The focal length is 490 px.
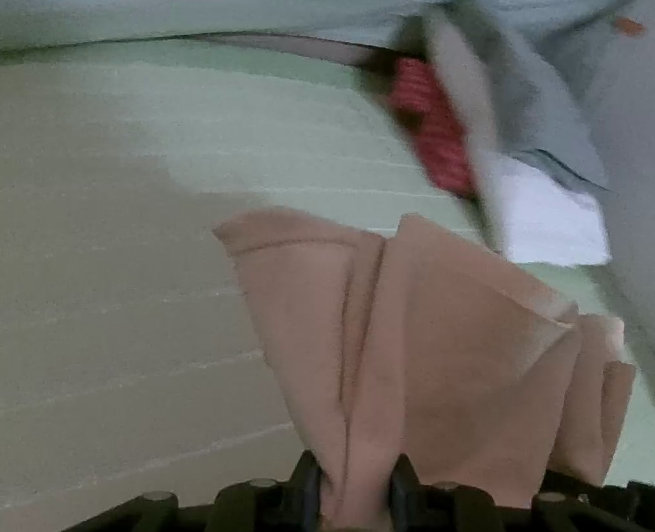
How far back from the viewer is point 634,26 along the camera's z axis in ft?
1.97

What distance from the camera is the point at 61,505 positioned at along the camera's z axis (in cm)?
17.2

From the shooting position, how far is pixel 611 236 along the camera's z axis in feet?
2.13

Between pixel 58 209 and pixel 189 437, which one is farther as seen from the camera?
pixel 58 209

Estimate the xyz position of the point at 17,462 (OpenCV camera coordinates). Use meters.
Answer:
(-0.145, 0.082, 0.174)

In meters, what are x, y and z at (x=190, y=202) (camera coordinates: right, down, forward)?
(-0.098, -0.048, 0.338)

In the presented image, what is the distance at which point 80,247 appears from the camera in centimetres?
26.9

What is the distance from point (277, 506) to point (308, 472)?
19 millimetres

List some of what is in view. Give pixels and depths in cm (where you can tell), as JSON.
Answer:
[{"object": "pale pink folded garment", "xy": [421, 345]}, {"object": "green checked bed sheet", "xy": [32, 300], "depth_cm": 23.1}]

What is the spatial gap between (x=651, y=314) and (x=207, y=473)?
2.146 ft

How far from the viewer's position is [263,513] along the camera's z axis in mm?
92

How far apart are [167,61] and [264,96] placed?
112mm

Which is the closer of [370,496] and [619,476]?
[370,496]

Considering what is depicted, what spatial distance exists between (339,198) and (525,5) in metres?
0.44

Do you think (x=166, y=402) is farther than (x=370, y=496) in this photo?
Yes

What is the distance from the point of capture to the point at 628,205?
2.073 ft

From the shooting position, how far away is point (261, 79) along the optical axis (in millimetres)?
515

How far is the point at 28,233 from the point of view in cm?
25.6
